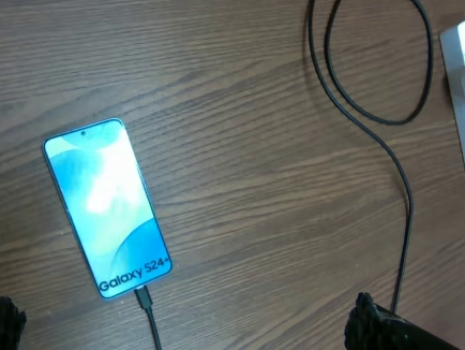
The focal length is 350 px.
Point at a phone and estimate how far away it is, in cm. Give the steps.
Location: (88, 154)
Opposite edges: (80, 129), (138, 286)
Span in the image = sqrt((138 - 80)^2 + (286 - 129)^2) = 167 px
Physical span: about 15.6 cm
Depth = focal length * physical span / span in the image = 350 * 15.6 / 167 = 32.7 cm
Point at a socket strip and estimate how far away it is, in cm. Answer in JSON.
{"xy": [464, 39], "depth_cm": 44.2}
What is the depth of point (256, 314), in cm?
38.3
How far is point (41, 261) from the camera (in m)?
0.313
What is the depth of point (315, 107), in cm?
40.4
